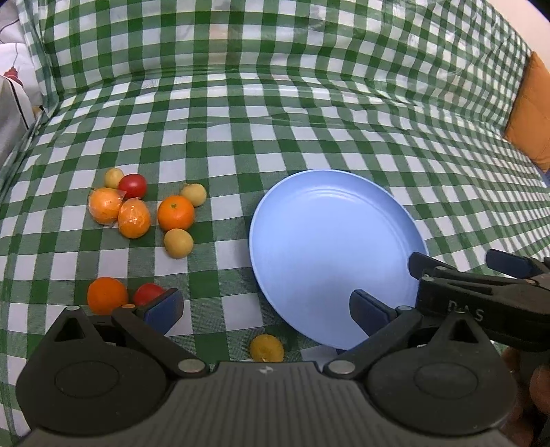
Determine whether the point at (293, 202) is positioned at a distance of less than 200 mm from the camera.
No.
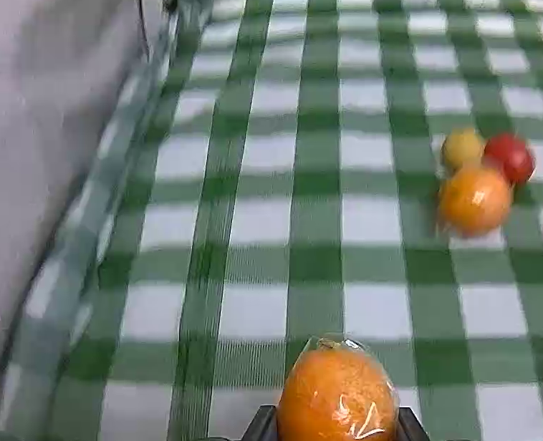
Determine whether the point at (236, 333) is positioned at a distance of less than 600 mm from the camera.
Yes.
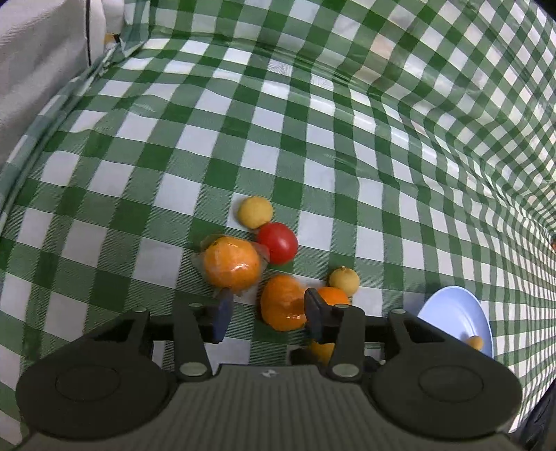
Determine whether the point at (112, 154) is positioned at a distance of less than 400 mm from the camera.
Yes.
